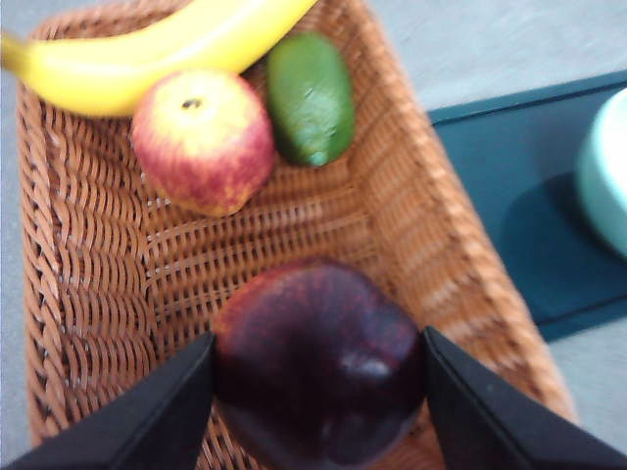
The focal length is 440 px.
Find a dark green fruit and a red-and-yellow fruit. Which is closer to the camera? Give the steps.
Dark green fruit: at (311, 98), depth ≈ 23.9 cm
Red-and-yellow fruit: at (204, 139), depth ≈ 20.5 cm
Depths: 20.5 < 23.9
Closer to the camera: red-and-yellow fruit
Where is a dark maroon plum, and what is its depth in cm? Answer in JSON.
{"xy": [319, 377], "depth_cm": 10.1}
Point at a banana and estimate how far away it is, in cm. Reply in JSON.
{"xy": [148, 48], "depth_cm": 23.6}
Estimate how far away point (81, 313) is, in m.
0.19
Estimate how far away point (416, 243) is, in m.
0.23
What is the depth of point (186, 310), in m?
0.23
